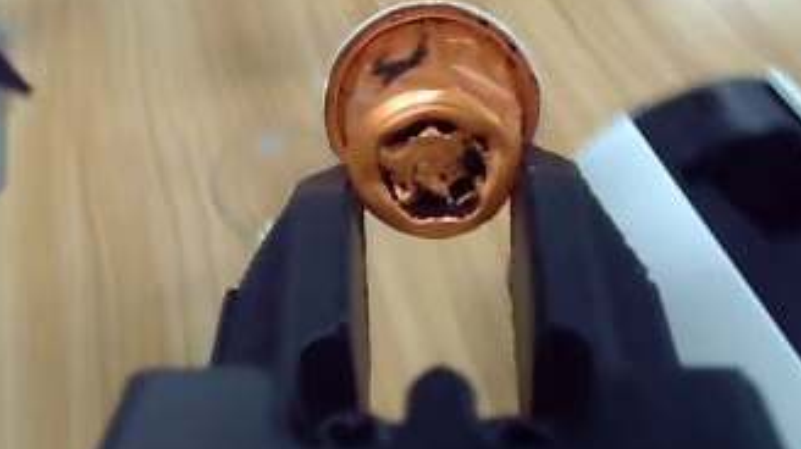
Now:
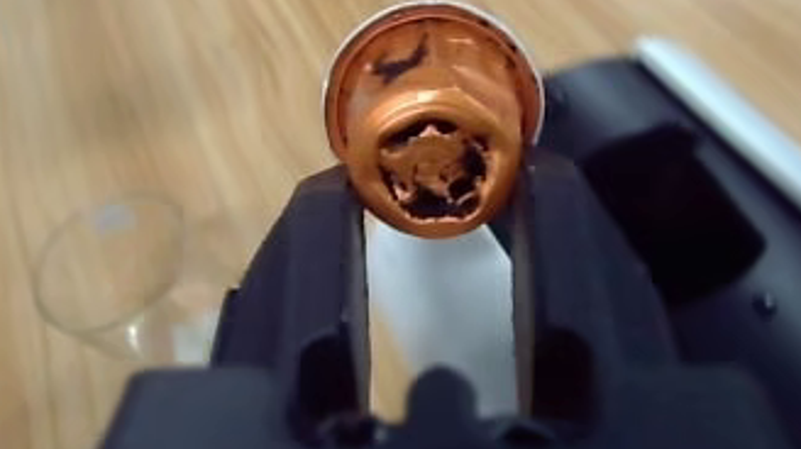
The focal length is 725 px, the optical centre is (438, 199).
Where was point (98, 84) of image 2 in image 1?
[227, 30]
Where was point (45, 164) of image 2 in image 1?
[177, 91]
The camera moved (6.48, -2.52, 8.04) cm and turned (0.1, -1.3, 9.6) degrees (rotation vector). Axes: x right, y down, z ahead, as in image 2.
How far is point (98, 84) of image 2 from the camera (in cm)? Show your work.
Same point in image 1: (227, 30)
Lens distortion: small
Without the rotation = (227, 30) rotated by (-0.1, 1.3, -9.6) degrees = (220, 68)
Shift in x = 220 - 98 = 122 px
Pixels from centre = 220 - 438 = -218 px
Depth = (focal length × move right - pixels from centre × move ahead) / shift = (725 × 6.48 - (-218) × 8.04) / 122 = (4698 - (-1752.72)) / 122 = 6450.72 / 122 = 52.9 cm
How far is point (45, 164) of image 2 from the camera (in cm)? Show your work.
Same point in image 1: (177, 91)
Lens distortion: small
Without the rotation = (177, 91) rotated by (-0.1, 1.3, -9.6) degrees = (181, 136)
Shift in x = 181 - 45 = 136 px
Pixels from centre = 181 - 438 = -257 px
Depth = (focal length × move right - pixels from centre × move ahead) / shift = (725 × 6.48 - (-257) × 8.04) / 136 = (4698 - (-2066.28)) / 136 = 6764.28 / 136 = 49.7 cm
